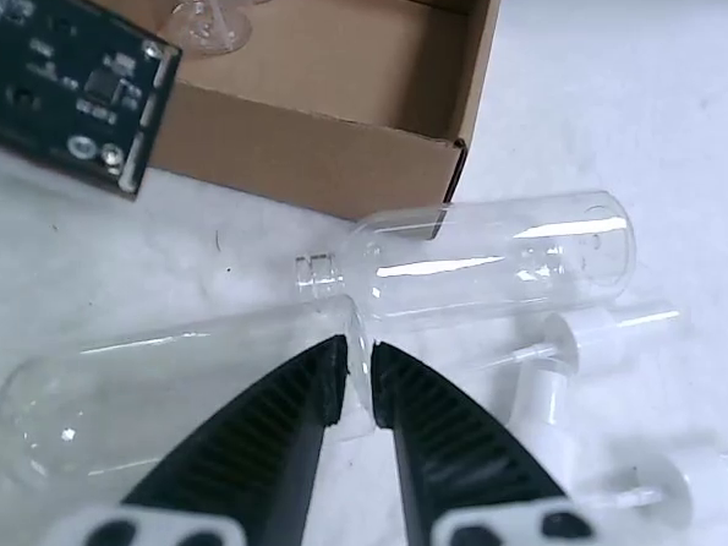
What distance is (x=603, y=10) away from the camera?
1.023 ft

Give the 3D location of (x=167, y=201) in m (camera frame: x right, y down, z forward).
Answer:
(-0.074, -0.027, 0.211)

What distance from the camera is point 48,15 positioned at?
12.1cm

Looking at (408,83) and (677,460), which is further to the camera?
(408,83)

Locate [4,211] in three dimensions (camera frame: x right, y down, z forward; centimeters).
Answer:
(-12.8, -2.2, 20.1)

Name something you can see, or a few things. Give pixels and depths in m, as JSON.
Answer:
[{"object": "box wall", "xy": [312, 145], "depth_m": 0.181}]

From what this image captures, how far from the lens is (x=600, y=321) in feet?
0.608

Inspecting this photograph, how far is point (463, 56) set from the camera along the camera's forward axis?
270 mm

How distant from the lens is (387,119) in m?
0.244

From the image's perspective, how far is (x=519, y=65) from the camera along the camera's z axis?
27.8cm

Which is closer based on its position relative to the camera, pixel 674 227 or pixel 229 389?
pixel 229 389

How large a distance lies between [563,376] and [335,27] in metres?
0.197

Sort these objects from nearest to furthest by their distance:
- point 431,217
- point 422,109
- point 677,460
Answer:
point 677,460 < point 431,217 < point 422,109

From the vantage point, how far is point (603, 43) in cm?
29.6

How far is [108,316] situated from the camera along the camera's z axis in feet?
0.606

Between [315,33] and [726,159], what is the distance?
0.206 meters

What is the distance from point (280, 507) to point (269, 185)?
0.140 m

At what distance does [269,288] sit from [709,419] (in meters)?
0.161
